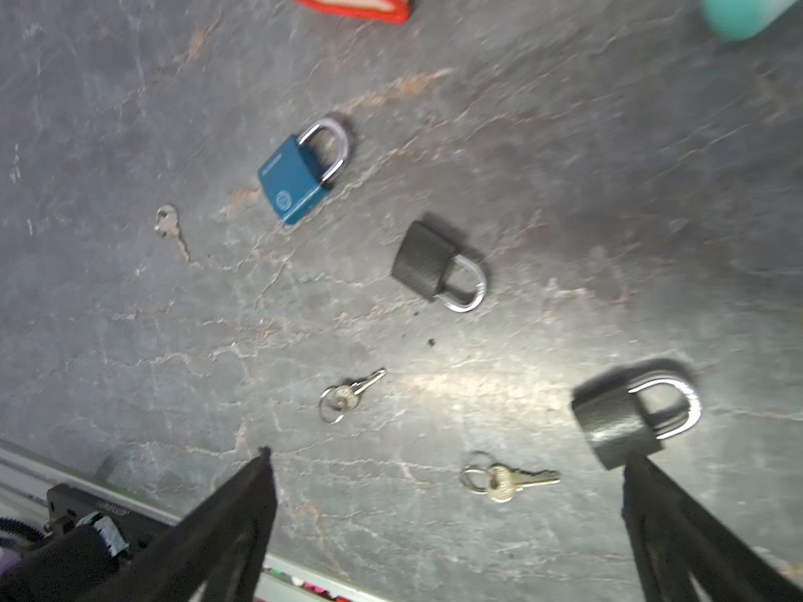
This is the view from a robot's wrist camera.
I want to add a text label beside the ringed key seen at (345, 396) on its side away from the gripper. Should it go to the left or right of the ringed key seen at (345, 396)?
A. left
B. right
Answer:
A. left
Suppose the ringed key seen at (345, 396) was the goal and the gripper had been traveling to the left as the camera sees it. Has it stopped short or overshot?
A. stopped short
B. overshot
Answer:
A. stopped short
A scan reads the image's pixels row by row starting from the bottom. Which does it reach first, the ringed key seen at (345, 396) or the dark padlock?
A. the dark padlock
B. the ringed key
Answer:
B. the ringed key
If you crop this photo a little at a time from the top edge, which of the ringed key seen at (345, 396) or the dark padlock gets cut off first?
A. the ringed key
B. the dark padlock
Answer:
B. the dark padlock
